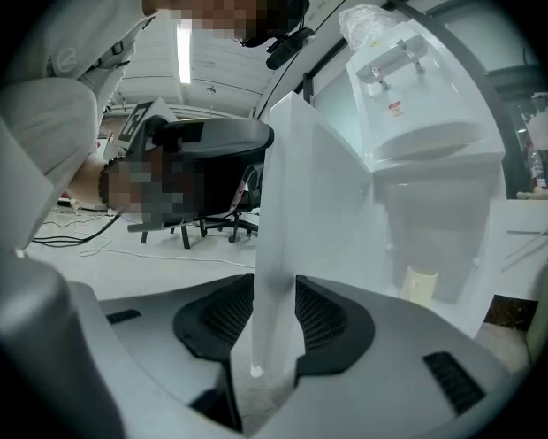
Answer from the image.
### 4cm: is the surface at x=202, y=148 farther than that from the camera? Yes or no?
yes

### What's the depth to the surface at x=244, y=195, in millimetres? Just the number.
1226

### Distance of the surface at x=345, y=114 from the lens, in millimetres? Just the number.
1005

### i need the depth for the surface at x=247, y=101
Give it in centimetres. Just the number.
242.4

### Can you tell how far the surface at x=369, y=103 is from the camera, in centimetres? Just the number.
23.8

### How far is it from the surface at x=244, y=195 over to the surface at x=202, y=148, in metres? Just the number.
1.167

